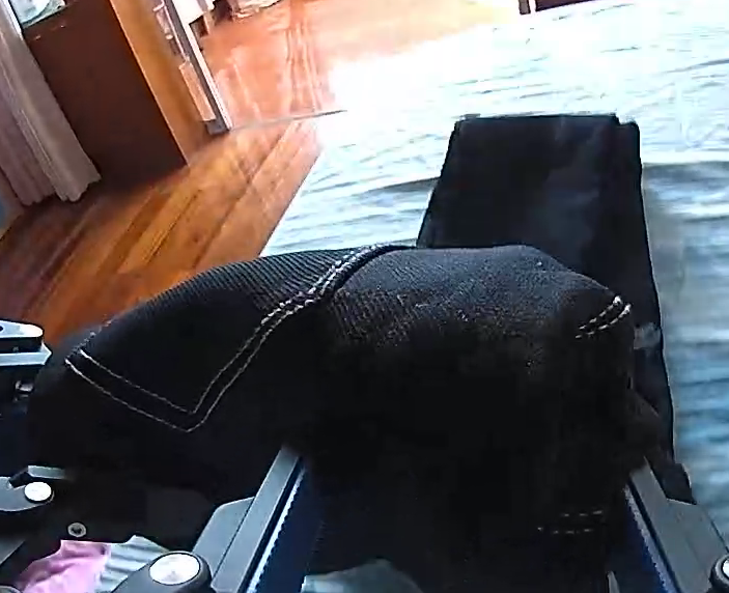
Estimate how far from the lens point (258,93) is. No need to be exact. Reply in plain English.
I'd say 2.7 metres.
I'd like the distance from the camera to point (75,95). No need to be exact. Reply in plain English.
Maybe 2.3 metres.
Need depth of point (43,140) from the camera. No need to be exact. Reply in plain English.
The camera is 2.3 metres from point (43,140).
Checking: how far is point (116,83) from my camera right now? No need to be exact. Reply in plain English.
It's 2.2 metres away.
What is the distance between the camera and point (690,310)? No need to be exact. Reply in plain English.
Close to 0.3 metres.
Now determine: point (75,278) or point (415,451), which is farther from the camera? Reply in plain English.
Point (75,278), by depth.
